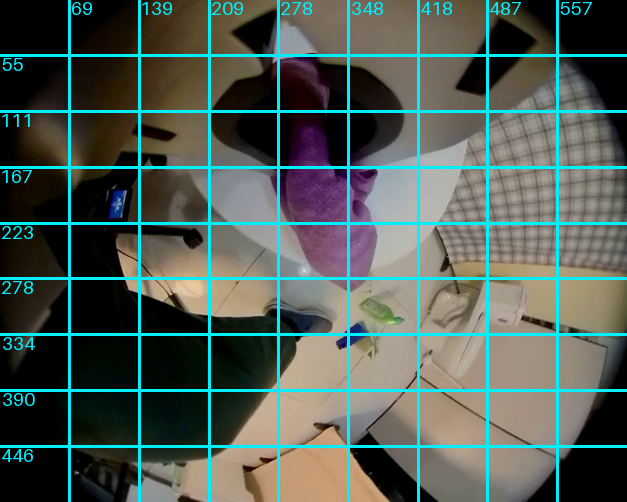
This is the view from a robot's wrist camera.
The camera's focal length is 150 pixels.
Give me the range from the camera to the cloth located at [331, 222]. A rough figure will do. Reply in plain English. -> That's 94 mm.
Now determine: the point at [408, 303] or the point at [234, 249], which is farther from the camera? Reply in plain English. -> The point at [408, 303], it's more distant.
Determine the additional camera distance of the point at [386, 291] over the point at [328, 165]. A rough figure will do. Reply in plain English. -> The point at [386, 291] is farther by 674 mm.
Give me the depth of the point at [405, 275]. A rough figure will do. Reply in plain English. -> About 803 mm from the camera.
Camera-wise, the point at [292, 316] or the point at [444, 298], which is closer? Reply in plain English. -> It's the point at [292, 316].
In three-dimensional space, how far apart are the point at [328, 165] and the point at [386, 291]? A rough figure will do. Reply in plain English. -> About 836 mm, straight-line.
